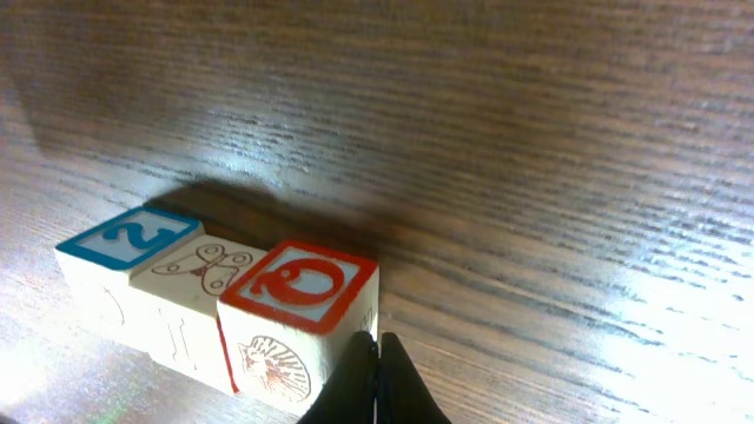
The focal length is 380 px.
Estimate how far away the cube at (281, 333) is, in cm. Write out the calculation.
Actual size ~ 4.4 cm
Opposite edges: (236, 381), (355, 257)
Size in the image = sqrt((355 - 236)**2 + (381 - 257)**2) = 172 px
Depth = focal length * actual size / size in the image = 380 * 4.4 / 172 = 9.7 cm
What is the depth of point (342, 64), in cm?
8.4
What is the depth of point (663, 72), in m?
0.063
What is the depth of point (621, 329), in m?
0.084
